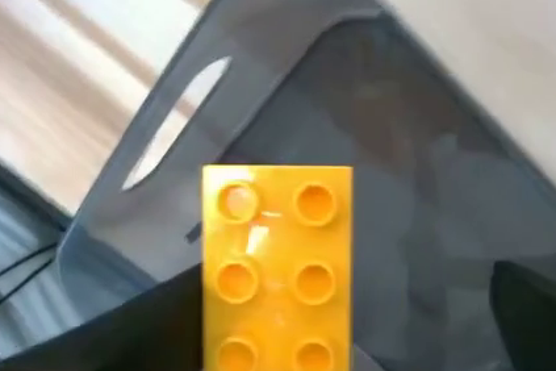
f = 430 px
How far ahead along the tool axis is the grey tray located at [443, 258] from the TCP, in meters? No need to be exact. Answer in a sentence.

Along the tool axis, the grey tray located at [443, 258] sits beyond the tool tip by 0.08m.

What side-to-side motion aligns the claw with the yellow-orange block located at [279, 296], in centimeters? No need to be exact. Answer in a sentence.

Compared with the fingertips, the yellow-orange block located at [279, 296] sits off to the side by 2cm left.

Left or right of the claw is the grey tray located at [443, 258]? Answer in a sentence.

To reach the grey tray located at [443, 258], the hand has to go right.

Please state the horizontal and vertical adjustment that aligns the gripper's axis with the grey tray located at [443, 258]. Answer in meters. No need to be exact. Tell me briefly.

Shift 0.05m right and 0.04m down.

